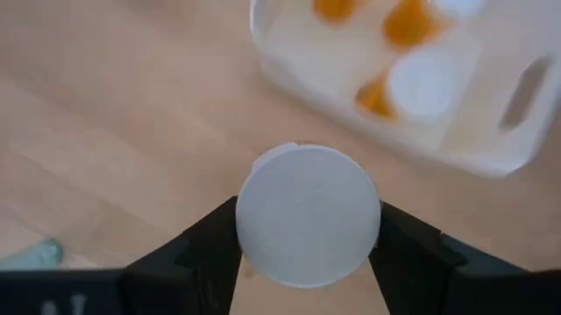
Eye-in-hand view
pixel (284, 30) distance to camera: 235 mm
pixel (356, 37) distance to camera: 241 mm
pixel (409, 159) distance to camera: 253 mm
